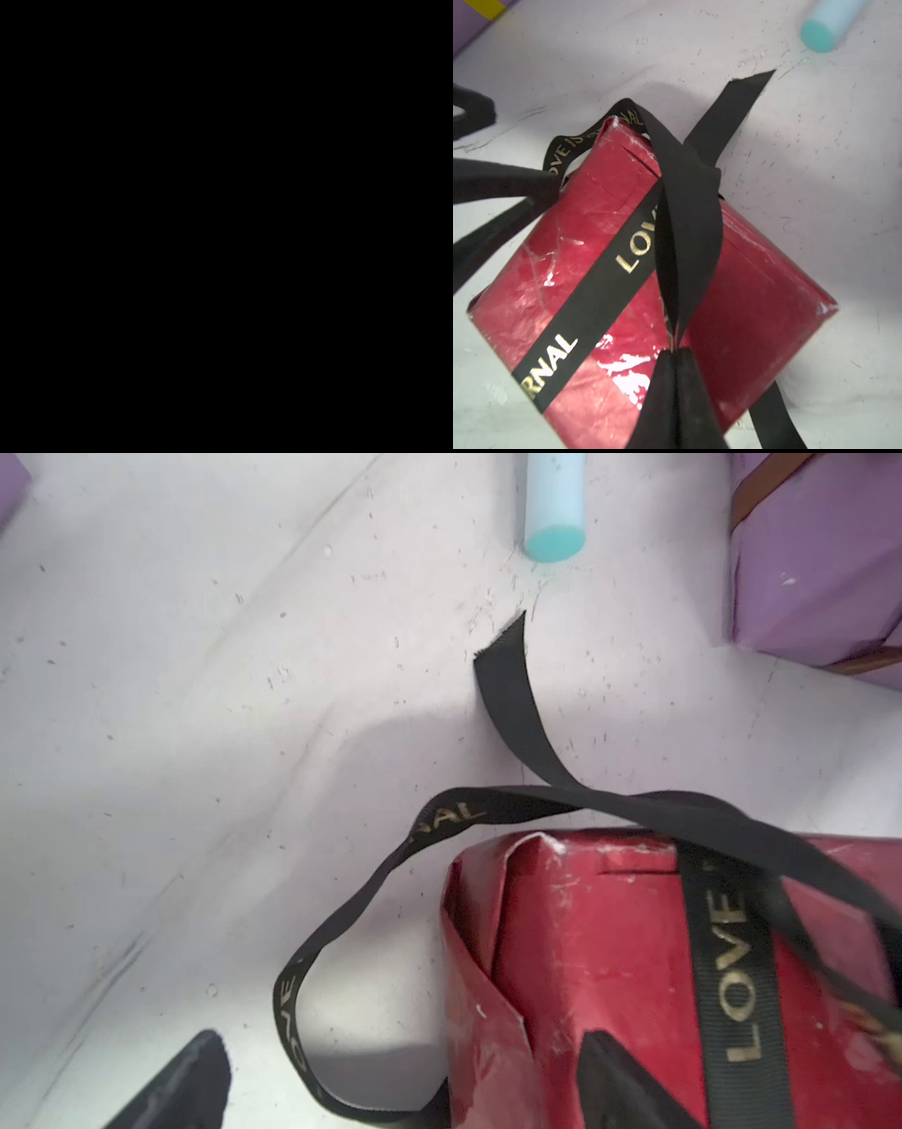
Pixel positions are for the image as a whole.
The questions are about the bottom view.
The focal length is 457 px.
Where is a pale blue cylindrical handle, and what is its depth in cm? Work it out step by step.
Pixel: (556, 482)
Opposite edges: (525, 480), (583, 480)
Size in the image = 583 - 525 = 58 px
True size ≈ 2.4 cm
Depth = focal length * true size / size in the image = 457 * 2.4 / 58 = 18.9 cm
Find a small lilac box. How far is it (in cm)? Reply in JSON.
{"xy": [898, 540], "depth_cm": 16.4}
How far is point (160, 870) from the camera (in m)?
0.160
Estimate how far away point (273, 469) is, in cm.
19.1
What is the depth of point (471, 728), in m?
0.193
